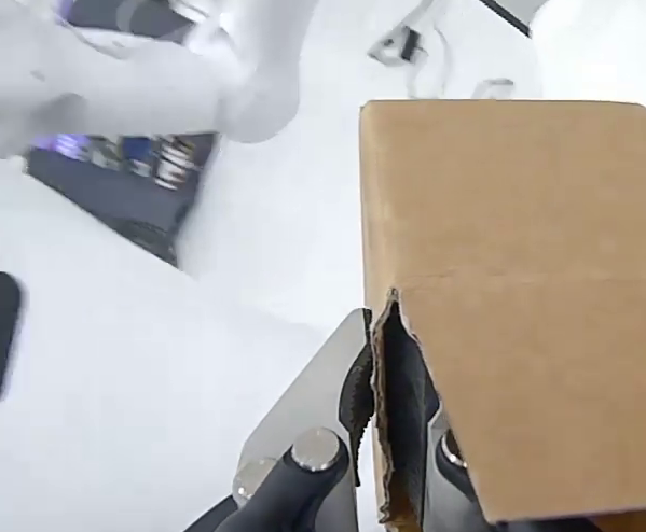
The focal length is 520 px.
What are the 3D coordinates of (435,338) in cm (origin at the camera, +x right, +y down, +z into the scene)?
(1.5, 1.1, 7.4)

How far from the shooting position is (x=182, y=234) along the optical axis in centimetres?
487.2

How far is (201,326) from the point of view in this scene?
0.37m

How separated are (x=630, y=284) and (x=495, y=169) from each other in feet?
0.14

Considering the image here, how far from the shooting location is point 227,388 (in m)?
0.36

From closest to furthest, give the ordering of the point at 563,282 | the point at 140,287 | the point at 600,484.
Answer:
the point at 600,484, the point at 563,282, the point at 140,287

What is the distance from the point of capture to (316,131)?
3.19 metres

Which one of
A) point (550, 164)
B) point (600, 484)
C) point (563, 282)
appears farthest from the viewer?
point (550, 164)

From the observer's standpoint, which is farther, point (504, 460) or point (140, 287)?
point (140, 287)

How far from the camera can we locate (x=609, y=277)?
78mm

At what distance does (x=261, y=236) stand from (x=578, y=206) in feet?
11.35

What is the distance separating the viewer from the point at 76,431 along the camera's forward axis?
291 mm

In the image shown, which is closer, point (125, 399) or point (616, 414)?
point (616, 414)

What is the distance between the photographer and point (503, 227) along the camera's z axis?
0.09 m

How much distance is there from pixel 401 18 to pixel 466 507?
2748mm

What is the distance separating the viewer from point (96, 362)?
310mm

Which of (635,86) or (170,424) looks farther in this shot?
(635,86)

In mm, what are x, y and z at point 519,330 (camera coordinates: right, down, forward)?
(28, 9, 73)

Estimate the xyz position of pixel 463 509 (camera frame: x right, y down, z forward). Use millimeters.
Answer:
(20, 37, 73)

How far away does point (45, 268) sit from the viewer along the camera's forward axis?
313 mm

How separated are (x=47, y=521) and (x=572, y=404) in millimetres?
298

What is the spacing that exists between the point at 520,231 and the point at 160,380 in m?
0.29

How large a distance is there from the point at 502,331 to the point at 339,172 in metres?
2.77
